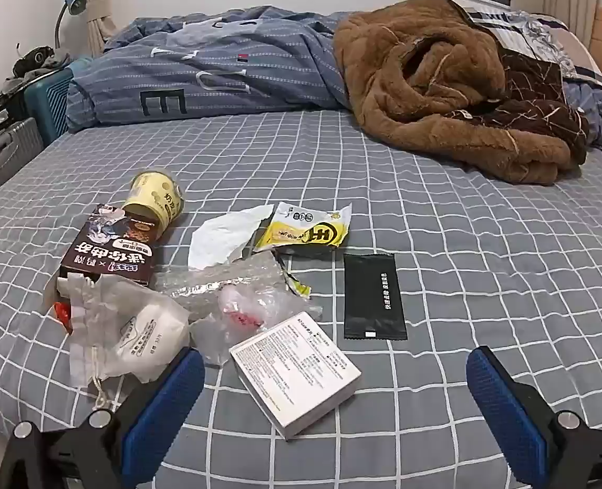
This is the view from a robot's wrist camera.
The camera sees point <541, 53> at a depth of 27.4 in.
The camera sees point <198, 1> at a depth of 38.5 in.
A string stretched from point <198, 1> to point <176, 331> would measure 51.6 in.
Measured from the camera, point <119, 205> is 19.4 in away.
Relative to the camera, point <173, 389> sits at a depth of 3.4 in.
